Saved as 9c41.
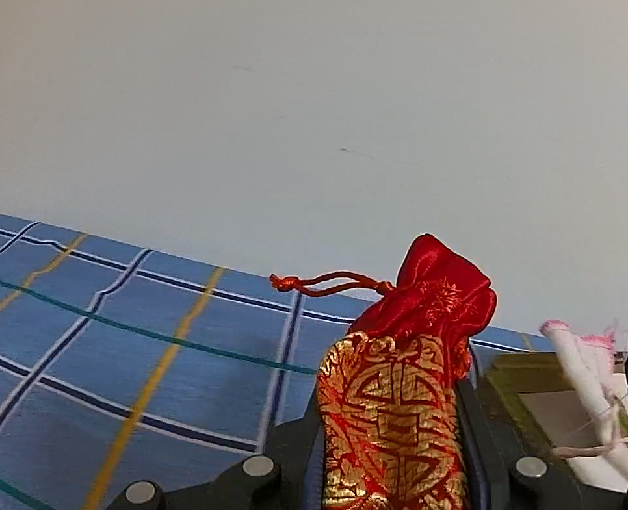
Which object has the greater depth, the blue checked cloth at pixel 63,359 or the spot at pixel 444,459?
blue checked cloth at pixel 63,359
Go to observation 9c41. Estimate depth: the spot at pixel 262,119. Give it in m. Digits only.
0.311
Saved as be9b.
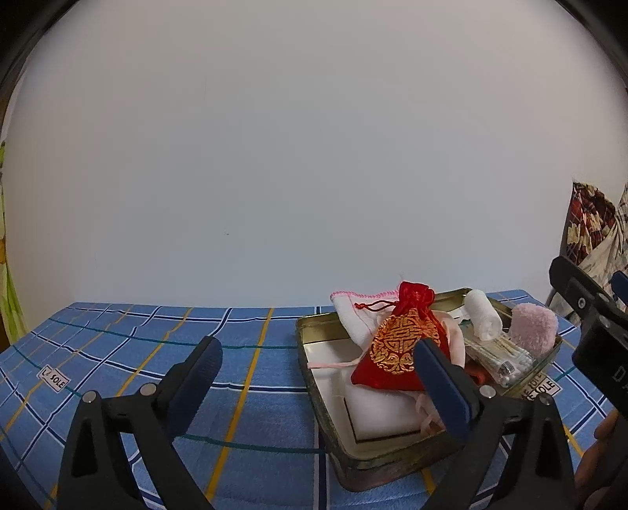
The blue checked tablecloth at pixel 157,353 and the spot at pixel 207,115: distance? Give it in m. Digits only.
0.377
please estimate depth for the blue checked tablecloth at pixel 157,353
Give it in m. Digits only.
0.271
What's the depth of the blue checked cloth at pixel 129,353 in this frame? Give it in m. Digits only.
0.260
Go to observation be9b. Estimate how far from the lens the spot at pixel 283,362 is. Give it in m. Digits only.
0.284
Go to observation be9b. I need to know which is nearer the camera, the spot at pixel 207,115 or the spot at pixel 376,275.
spot at pixel 207,115
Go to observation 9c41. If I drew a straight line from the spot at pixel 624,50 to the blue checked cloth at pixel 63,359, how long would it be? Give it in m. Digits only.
0.518
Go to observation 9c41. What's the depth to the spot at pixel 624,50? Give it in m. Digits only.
0.252
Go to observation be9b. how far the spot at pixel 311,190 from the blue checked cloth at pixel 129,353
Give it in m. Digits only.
0.390
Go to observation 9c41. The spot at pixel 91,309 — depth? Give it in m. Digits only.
0.273
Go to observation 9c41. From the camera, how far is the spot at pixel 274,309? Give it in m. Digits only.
0.324
